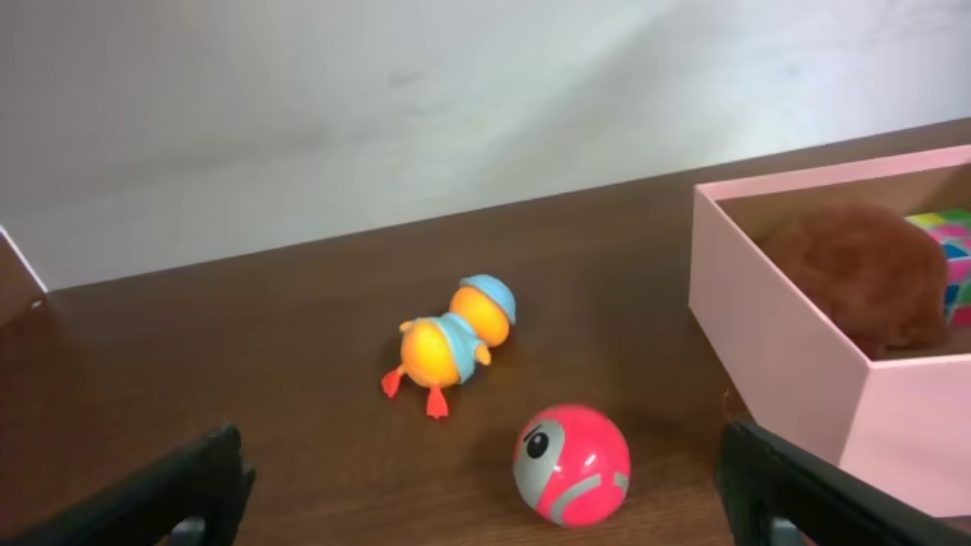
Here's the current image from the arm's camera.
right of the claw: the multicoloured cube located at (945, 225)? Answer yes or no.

Yes

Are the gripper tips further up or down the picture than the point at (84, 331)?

Down

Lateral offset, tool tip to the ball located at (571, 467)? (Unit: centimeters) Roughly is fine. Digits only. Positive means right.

4

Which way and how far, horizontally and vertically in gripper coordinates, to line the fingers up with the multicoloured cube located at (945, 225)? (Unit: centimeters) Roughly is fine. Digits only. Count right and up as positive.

(30, -4)

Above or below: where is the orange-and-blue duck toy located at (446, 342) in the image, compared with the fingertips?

Above

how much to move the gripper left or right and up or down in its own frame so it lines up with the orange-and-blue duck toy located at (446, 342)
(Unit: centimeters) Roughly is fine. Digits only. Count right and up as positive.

(-3, -12)

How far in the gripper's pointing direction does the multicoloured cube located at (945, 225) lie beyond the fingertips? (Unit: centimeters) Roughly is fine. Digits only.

23

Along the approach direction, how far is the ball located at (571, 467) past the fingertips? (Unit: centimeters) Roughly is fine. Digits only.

9

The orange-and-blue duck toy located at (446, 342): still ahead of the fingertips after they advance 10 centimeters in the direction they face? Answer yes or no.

Yes

